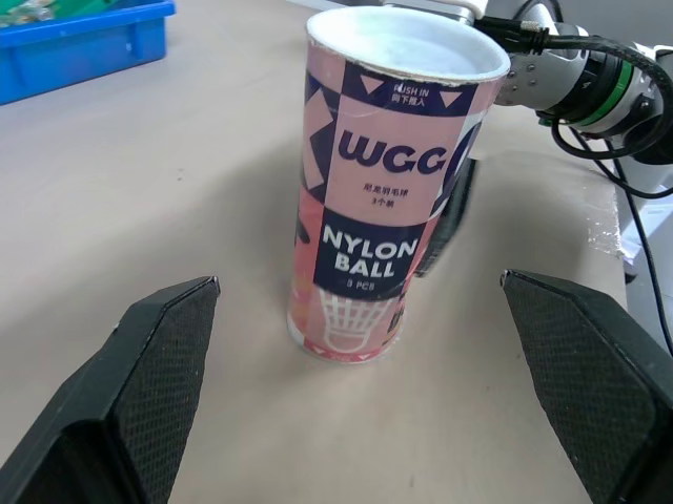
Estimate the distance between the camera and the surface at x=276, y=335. 213 mm.
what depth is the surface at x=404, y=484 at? Approximately 165 mm.
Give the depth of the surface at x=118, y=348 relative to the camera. 66 mm, roughly.
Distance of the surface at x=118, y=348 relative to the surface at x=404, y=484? That's roughly 141 mm.
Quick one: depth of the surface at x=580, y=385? Its depth is about 72 mm.
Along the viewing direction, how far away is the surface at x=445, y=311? 237 mm or so.
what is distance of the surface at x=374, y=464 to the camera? It's roughly 170 mm from the lens.
